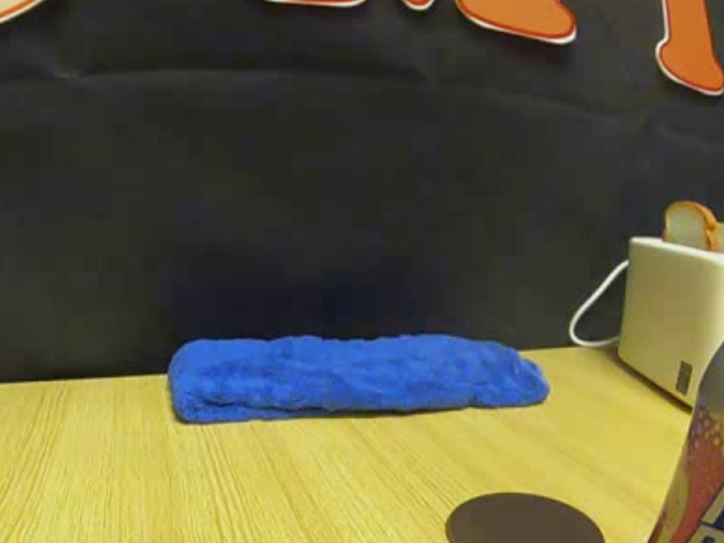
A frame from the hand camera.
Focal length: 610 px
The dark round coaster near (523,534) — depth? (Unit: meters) 0.312 meters
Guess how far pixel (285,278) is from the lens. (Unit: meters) 0.584 meters
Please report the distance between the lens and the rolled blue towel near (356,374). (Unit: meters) 0.519 meters
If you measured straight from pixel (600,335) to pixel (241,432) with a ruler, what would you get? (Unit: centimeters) 51.8 centimeters
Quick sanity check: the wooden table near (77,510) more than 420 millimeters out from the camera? no
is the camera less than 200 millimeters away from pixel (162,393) no
